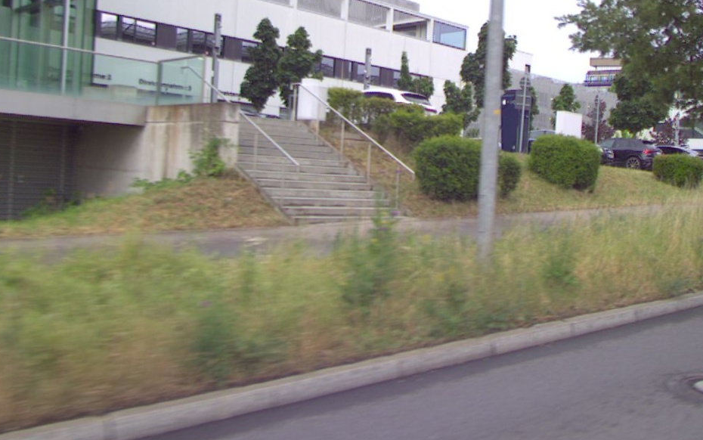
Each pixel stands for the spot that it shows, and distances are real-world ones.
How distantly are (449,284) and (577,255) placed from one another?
3.35 meters

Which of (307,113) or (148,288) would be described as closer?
(148,288)

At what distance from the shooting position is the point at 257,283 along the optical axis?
20.8ft

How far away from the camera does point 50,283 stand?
6184 mm

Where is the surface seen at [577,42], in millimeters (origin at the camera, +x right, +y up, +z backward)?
(4359, 3290, -14177)

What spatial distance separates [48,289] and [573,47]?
11165 millimetres

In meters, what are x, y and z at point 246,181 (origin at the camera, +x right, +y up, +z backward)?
(-2.01, 0.73, -14.40)

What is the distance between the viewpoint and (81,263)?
23.8 ft

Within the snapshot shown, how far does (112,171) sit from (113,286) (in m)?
12.5

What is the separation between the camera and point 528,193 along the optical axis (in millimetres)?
19716

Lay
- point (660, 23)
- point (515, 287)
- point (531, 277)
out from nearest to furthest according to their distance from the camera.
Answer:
point (515, 287) → point (531, 277) → point (660, 23)

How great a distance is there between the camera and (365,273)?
6256mm

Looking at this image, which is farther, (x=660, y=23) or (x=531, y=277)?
(x=660, y=23)

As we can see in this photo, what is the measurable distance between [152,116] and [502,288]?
1151cm

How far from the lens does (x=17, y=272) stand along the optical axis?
239 inches

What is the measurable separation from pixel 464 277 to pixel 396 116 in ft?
40.0

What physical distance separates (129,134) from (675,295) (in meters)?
13.0

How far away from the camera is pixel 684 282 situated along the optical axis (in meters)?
8.69

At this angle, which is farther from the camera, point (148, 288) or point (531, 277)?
point (531, 277)

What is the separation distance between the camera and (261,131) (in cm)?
1722

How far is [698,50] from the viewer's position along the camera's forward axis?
14.0 metres

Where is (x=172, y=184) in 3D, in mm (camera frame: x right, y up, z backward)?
(-3297, 628, -13945)

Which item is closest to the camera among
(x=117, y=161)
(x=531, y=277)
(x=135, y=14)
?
(x=531, y=277)
